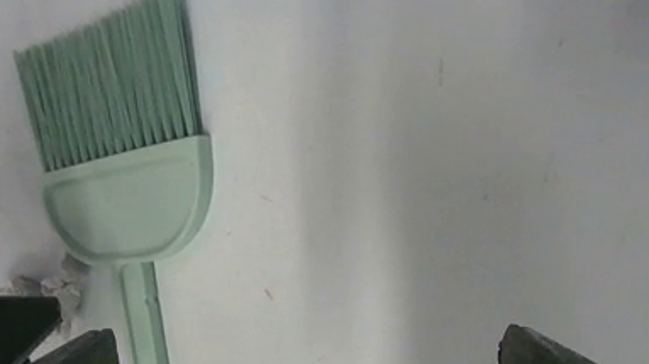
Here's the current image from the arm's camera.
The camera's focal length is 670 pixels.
What is the forward (approach-axis) distance from the jaw tips to the pale green brush at (110, 87)?
A. 8.7 centimetres
B. 18.7 centimetres
B.

Does the pale green brush at (110, 87) appear on the left or right relative to the tool tip?
A. right
B. left
B.

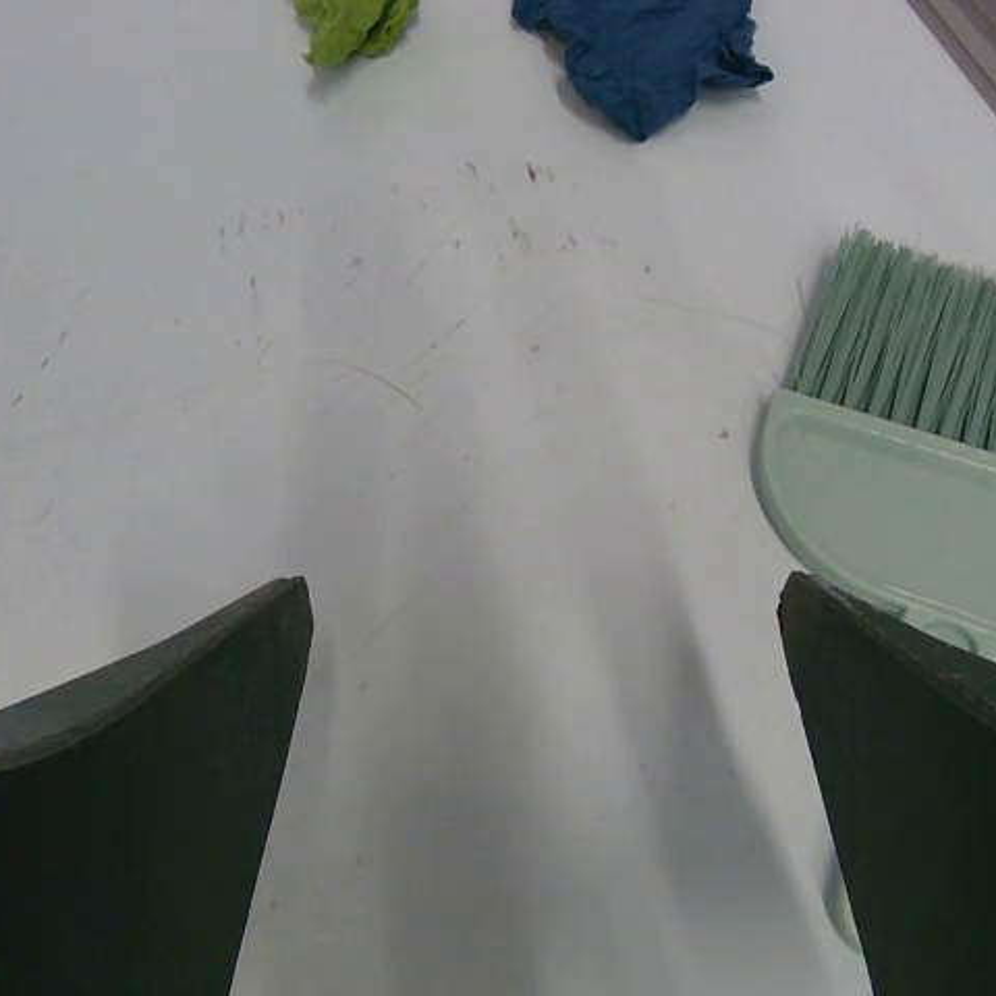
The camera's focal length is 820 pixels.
What is the forward (approach-axis) distance from the jaw tips to the pale green brush at (980, 457)?
A. 30.7 centimetres
B. 7.0 centimetres
C. 3.4 centimetres
D. 14.7 centimetres
B.

Does the pale green brush at (980, 457) appear on the left or right relative to the tool tip?
A. left
B. right
B.

